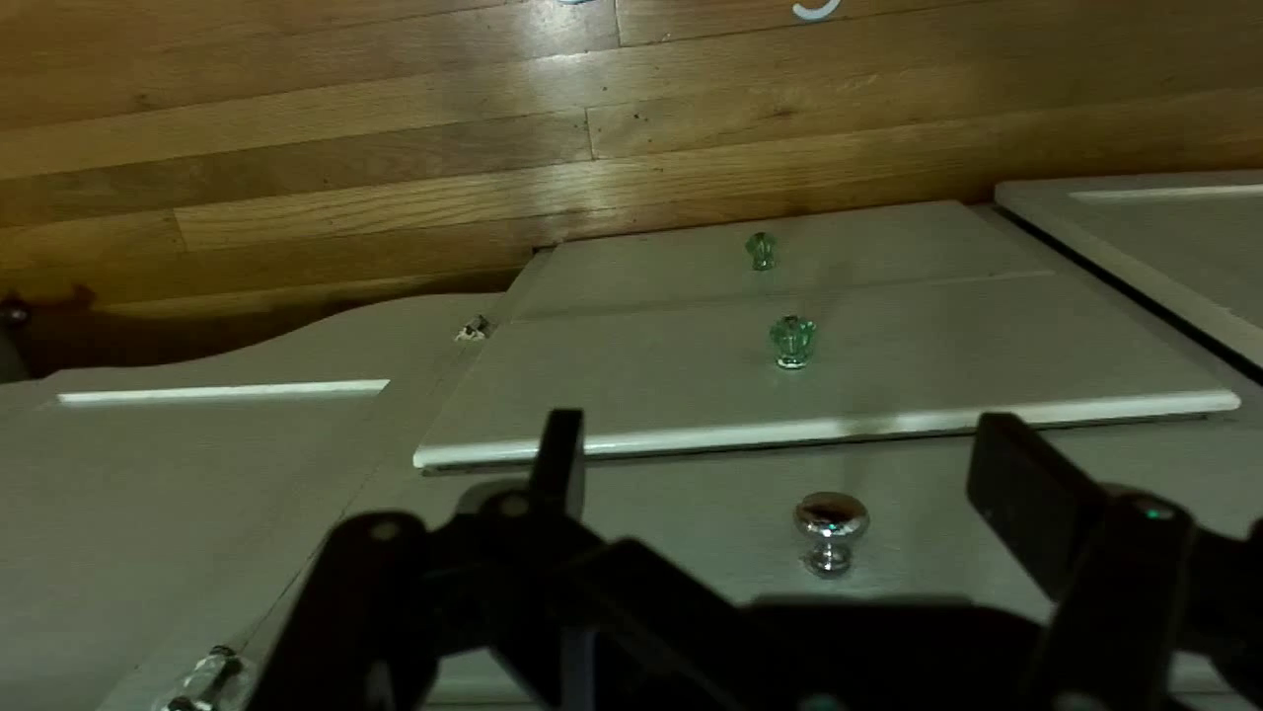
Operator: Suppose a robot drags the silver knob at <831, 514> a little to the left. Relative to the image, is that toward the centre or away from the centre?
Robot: Toward the centre.
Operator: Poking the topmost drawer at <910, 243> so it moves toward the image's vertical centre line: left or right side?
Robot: Right.
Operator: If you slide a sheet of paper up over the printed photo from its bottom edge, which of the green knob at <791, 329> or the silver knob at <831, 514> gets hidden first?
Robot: The silver knob.
